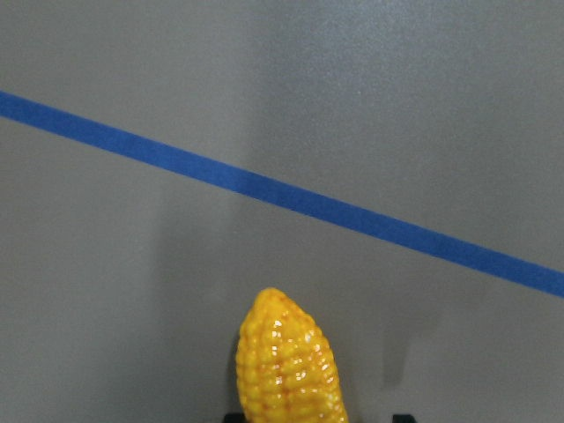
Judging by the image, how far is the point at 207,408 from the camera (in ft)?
0.577

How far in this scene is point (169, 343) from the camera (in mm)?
174

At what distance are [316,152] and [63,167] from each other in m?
0.106

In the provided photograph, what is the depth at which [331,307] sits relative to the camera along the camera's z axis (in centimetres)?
17.4

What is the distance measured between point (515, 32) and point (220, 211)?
0.144m

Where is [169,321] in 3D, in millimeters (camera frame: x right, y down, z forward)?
(-48, 48, 174)

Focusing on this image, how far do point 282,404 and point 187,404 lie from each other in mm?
60

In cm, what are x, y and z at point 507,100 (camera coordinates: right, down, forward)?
(9.4, -4.6, 17.0)

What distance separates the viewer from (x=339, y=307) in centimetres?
17.4

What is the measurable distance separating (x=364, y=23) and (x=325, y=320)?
0.125 m

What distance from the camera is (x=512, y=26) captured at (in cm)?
16.8

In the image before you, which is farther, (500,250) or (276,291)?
(500,250)

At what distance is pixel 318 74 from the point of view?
0.554 ft

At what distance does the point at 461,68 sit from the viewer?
0.554ft

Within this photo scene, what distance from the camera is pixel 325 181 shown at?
171 mm

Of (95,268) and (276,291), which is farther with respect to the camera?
(95,268)

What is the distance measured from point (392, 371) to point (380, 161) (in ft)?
0.296

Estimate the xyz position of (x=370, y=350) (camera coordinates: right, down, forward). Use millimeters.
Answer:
(38, 60, 175)

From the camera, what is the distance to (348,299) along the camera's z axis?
174 mm

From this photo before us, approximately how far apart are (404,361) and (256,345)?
0.072 metres
